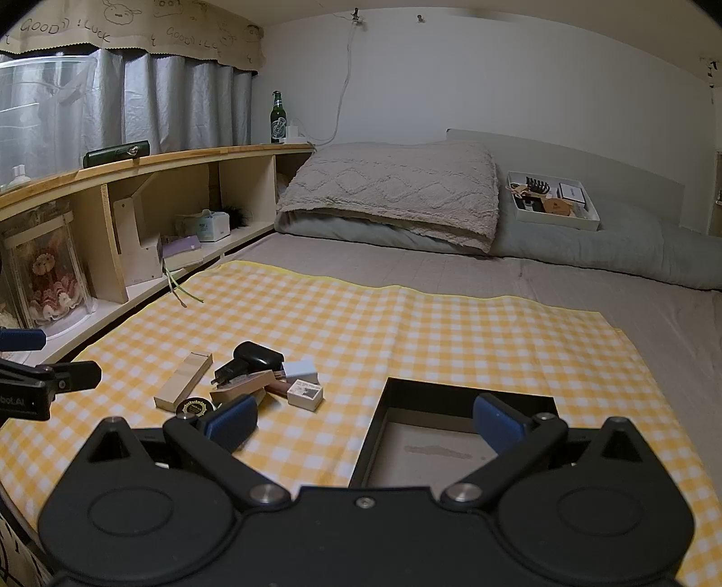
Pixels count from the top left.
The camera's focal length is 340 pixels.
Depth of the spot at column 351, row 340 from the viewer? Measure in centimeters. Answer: Close to 58.1 cm.
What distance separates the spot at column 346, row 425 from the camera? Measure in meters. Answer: Approximately 0.396 m.
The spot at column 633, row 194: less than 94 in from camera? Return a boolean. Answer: true
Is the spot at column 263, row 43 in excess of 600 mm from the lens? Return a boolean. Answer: true
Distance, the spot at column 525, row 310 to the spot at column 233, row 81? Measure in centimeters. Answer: 142.1 cm
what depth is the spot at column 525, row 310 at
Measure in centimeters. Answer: Roughly 66.2 cm.
